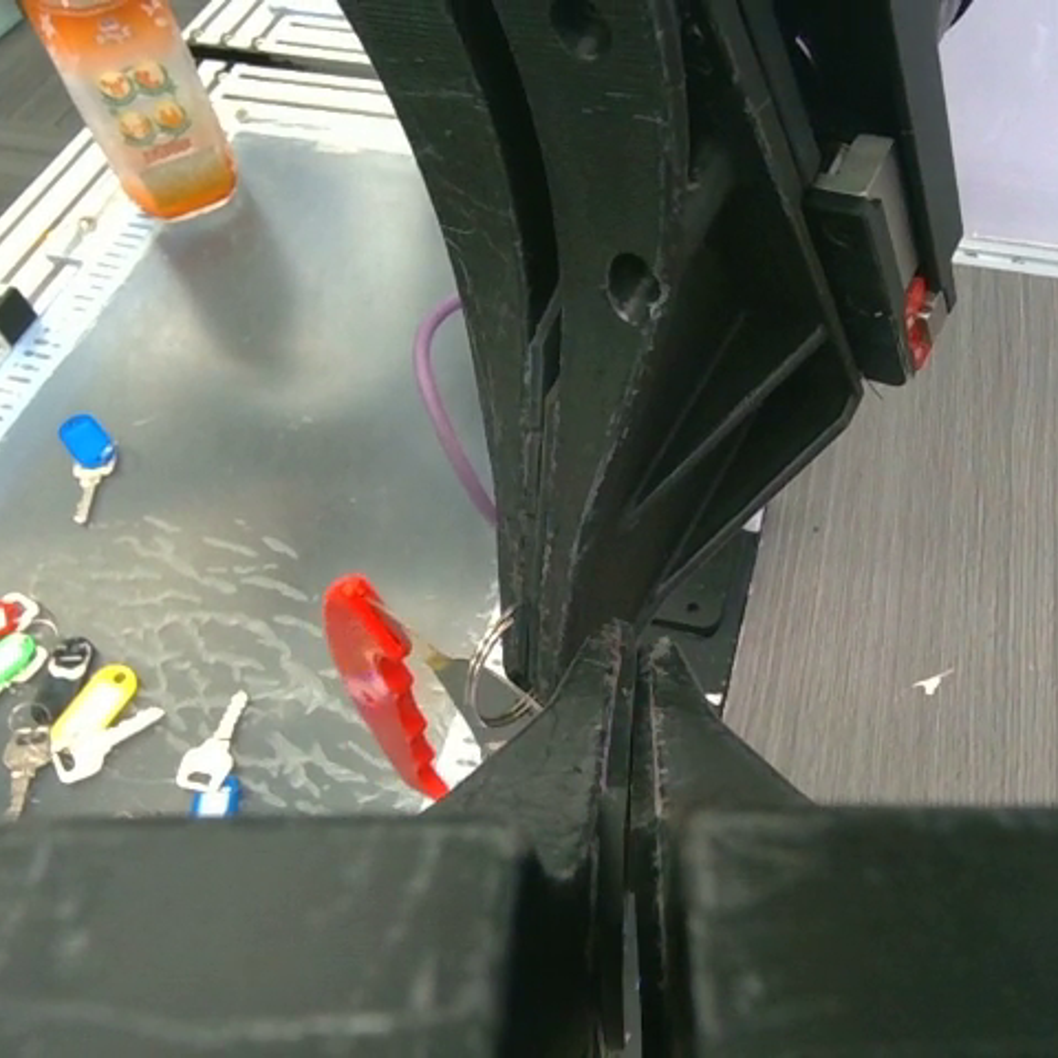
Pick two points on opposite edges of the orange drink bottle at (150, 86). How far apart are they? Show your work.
Actual size ~ 7.7 cm
Endpoints: (86, 121), (193, 64)
Size in the image = sqrt((193 - 86)**2 + (121 - 64)**2) = 121 px
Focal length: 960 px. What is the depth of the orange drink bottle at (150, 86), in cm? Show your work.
Depth = focal length * actual size / size in the image = 960 * 7.7 / 121 = 61.1 cm
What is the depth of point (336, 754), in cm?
46.3
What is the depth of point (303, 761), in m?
0.462
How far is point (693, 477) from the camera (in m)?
0.166
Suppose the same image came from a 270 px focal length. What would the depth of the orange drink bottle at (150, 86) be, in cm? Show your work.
Depth = focal length * actual size / size in the image = 270 * 7.7 / 121 = 17.2 cm
